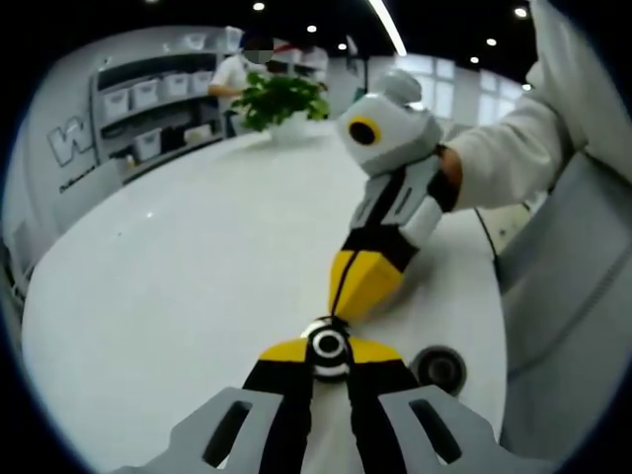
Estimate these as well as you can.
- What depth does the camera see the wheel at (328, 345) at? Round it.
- 12 centimetres
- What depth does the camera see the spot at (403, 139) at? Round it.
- 13 centimetres
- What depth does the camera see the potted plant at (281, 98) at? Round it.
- 58 centimetres
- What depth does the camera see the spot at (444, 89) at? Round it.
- 324 centimetres
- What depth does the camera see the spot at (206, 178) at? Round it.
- 46 centimetres
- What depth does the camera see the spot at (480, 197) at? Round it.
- 17 centimetres
